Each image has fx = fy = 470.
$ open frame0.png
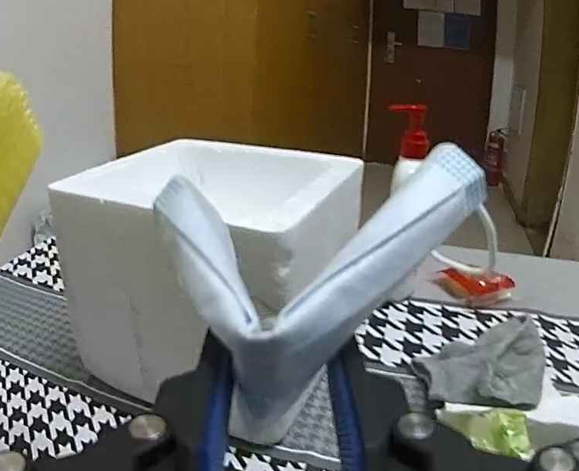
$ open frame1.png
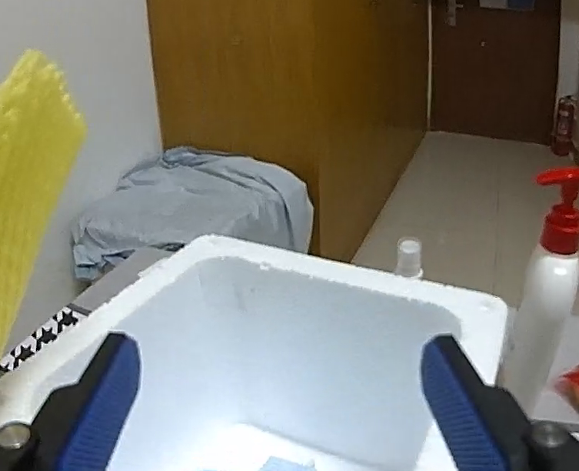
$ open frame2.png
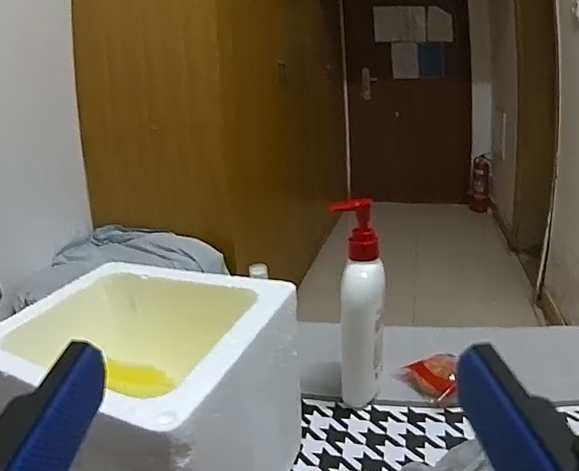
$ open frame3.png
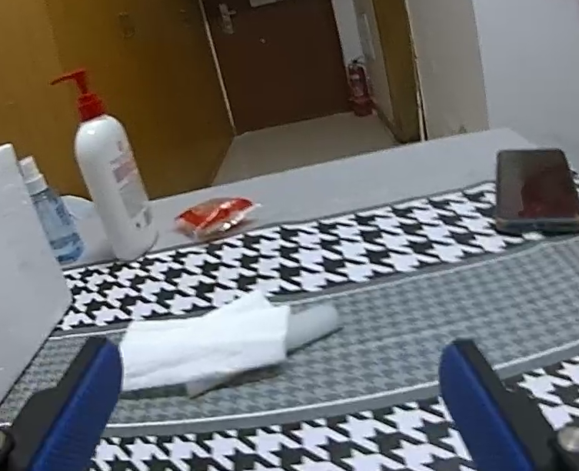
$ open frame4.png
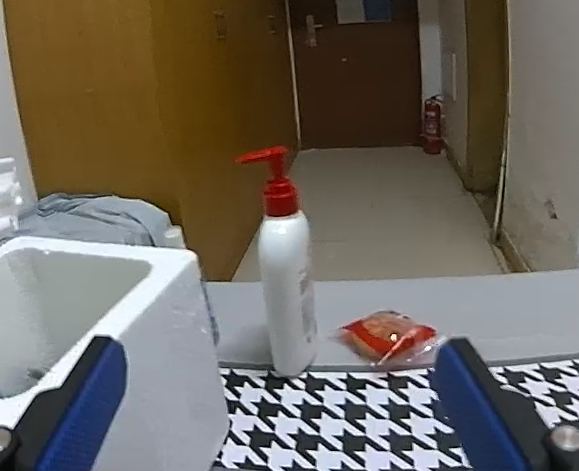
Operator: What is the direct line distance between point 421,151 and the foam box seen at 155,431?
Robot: 146.3 inches
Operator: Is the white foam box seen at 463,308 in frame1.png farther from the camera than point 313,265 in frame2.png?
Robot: no
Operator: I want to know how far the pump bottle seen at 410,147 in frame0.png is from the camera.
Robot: 17.6 inches
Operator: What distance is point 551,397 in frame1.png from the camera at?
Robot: 13.3 inches
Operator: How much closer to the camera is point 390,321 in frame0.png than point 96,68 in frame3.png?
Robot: 44.8 inches
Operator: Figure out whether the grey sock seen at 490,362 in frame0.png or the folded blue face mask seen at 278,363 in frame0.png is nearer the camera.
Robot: the folded blue face mask
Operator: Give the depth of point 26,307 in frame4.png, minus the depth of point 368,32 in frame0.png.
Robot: -128.5 inches
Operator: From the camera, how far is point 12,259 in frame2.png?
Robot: 51.5 inches
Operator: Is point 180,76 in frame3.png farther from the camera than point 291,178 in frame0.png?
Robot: yes
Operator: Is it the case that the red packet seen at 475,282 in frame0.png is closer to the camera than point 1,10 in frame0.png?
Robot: yes
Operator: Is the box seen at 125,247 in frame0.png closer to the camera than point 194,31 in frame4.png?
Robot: yes
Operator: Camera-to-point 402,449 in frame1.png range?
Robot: 10.1 inches
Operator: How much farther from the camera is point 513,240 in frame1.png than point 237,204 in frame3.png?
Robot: 63.1 inches
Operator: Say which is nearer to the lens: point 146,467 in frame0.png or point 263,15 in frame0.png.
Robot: point 146,467 in frame0.png
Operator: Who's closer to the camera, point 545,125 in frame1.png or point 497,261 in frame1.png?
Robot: point 497,261 in frame1.png
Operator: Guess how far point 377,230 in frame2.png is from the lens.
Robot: 129.5 inches
